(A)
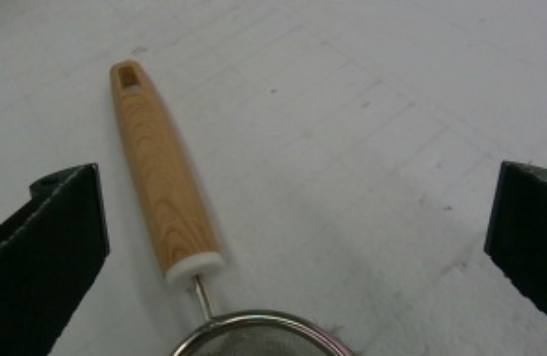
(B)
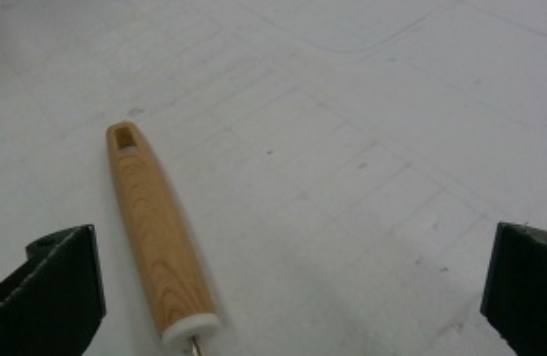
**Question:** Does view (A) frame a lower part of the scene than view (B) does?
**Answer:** yes

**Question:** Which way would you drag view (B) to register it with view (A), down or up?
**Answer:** up

